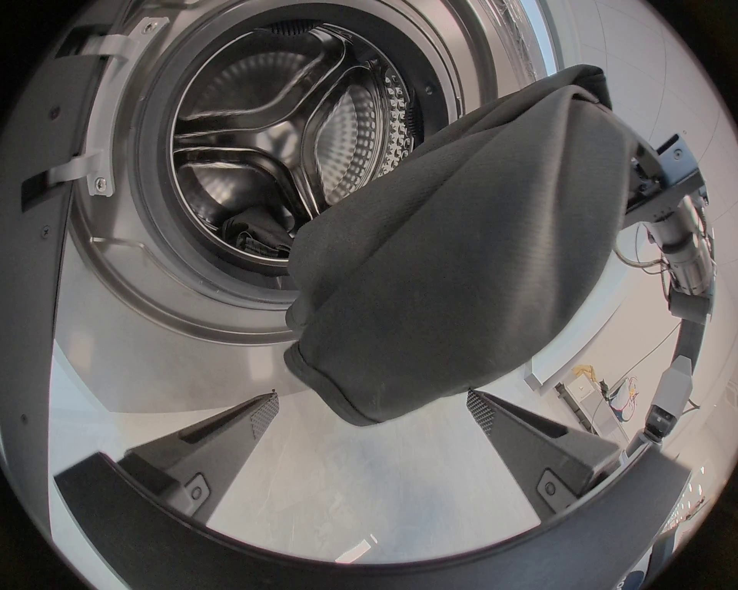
Operator: Given the spot at (345, 123) and the drum @ (262, 153), return the one farther from the camera.
Robot: It's the spot at (345, 123).
Operator: For this image, determine the depth of the spot at (217, 280). I need it in cm.
Robot: Looks like 16.6 cm.
Operator: Checking: how far is the spot at (212, 271) from my camera right now (cm)?
Robot: Roughly 15.9 cm.
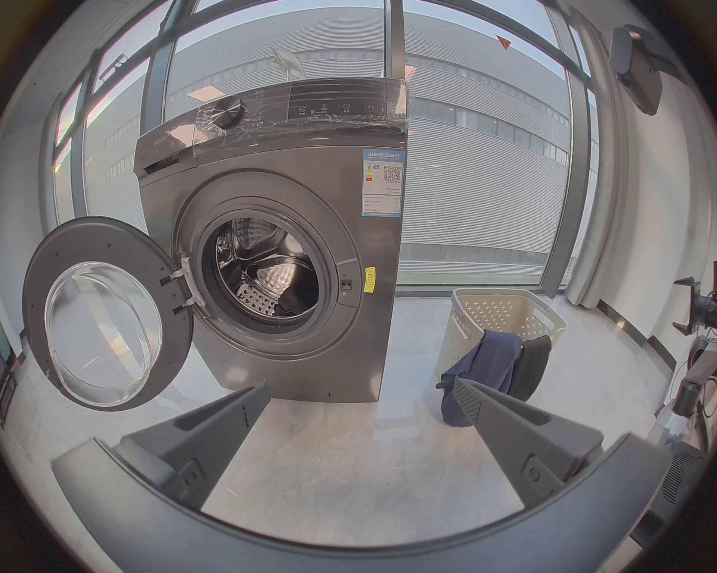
Operator: Given the spot at (375, 213) and the spot at (305, 318), return the one farther from the camera.
Robot: It's the spot at (305, 318).
Operator: For this image, determine the depth of the spot at (500, 205). I need it in cm.
Robot: Looks like 105.0 cm.
Operator: Checking: how far is the spot at (391, 110) from my camera right now (cm)?
Robot: Roughly 23.0 cm.
